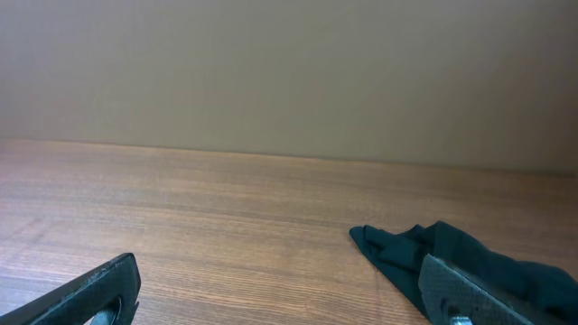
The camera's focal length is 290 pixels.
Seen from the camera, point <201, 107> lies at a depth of 24.2 inches.
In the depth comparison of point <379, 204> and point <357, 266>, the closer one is point <357, 266>.
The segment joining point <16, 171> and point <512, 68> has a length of 36.5 inches.
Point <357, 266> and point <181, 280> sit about 8.0 inches from each other.
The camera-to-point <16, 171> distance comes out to 21.8 inches.
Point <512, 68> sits 19.9 inches from the camera.
